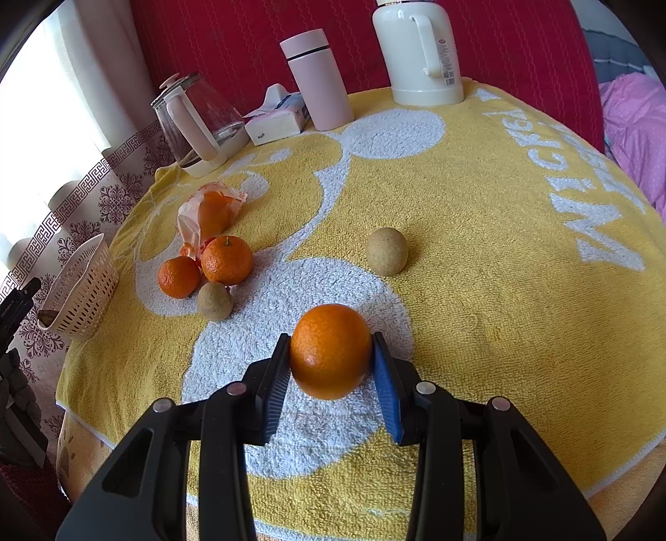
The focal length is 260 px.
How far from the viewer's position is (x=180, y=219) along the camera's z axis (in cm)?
22.4

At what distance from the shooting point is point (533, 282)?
0.114 m

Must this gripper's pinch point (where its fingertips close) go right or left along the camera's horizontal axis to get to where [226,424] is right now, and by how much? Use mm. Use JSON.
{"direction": "left", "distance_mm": 30}

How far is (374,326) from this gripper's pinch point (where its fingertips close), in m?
0.025

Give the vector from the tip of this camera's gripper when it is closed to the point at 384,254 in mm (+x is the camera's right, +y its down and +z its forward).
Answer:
(28, -48, 11)

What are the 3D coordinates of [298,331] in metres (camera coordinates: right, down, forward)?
(-0.014, 0.025, 0.109)

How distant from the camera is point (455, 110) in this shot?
0.904 feet

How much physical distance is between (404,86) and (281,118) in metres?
0.203

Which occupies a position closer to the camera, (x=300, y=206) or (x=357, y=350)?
(x=357, y=350)

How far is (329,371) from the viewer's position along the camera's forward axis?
0.099 metres

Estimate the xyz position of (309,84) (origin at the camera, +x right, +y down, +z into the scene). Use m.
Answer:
(-0.031, -0.266, 0.287)

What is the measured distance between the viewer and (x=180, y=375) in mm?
152

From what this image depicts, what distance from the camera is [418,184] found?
197 millimetres

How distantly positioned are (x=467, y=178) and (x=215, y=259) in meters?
0.211

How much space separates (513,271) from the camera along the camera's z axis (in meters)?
0.124

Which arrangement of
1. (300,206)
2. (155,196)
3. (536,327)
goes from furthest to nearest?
(155,196) → (300,206) → (536,327)

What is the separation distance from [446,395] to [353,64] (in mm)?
862

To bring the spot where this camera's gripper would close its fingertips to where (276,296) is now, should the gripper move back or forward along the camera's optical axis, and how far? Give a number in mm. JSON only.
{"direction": "forward", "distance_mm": 42}

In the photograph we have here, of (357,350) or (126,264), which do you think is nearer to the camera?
(357,350)

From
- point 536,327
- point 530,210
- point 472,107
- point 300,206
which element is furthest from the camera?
point 472,107

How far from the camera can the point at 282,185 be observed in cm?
26.3

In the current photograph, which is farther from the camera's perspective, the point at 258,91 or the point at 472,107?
the point at 258,91

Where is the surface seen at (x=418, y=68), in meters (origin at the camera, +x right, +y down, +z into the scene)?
(0.129, -0.303, 0.269)

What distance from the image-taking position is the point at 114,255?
13.08 inches

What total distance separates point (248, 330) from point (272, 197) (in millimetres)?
150

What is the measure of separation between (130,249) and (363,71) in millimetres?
778
